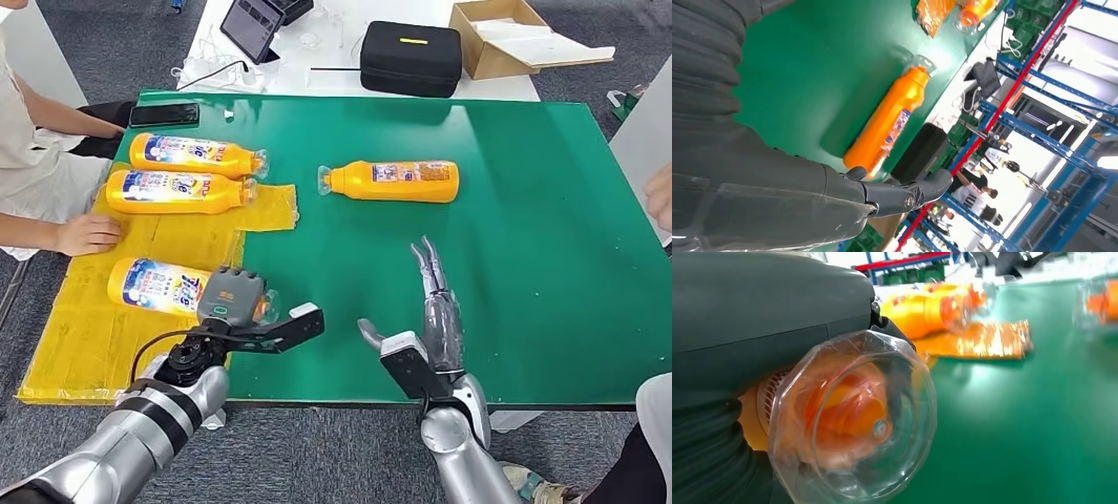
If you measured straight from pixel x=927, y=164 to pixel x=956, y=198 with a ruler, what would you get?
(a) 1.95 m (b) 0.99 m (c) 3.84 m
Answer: (a) 1.95 m
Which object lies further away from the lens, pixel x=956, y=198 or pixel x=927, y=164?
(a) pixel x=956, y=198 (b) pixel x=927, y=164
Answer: (a) pixel x=956, y=198
